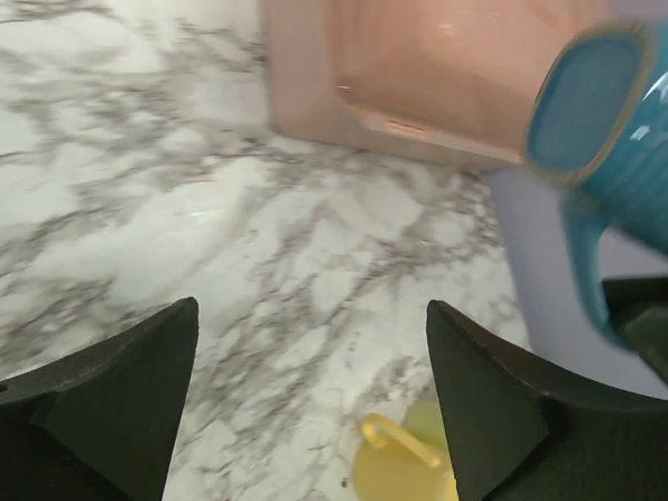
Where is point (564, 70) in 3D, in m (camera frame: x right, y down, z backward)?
(0.081, -0.063, -0.154)

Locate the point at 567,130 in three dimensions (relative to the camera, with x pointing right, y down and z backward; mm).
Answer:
(81, -41, -151)

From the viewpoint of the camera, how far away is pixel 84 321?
31.9 cm

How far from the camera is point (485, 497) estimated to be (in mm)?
93

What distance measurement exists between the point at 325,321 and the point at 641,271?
0.492 meters

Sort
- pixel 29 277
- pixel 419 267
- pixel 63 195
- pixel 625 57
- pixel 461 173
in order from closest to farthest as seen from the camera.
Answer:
1. pixel 625 57
2. pixel 29 277
3. pixel 63 195
4. pixel 419 267
5. pixel 461 173

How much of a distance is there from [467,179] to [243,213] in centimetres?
41.4

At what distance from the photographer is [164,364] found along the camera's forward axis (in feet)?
0.387

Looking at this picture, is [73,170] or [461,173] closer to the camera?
[73,170]

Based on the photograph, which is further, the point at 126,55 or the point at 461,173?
the point at 461,173

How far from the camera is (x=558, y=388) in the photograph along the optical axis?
75mm

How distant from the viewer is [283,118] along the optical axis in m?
0.435

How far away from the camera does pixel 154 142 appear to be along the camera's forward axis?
1.216 ft

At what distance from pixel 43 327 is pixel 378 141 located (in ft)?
1.190

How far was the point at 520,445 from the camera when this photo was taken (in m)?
0.076

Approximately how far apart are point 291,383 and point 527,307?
0.509m

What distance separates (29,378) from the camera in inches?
3.20

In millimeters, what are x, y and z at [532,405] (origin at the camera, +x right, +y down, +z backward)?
(32, 25, -71)

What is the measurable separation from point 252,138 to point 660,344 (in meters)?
0.371

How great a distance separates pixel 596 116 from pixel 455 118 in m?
0.301

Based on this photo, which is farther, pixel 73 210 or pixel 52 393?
pixel 73 210

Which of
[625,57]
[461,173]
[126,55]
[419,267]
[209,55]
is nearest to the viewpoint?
[625,57]

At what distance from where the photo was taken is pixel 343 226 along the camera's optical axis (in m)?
0.504
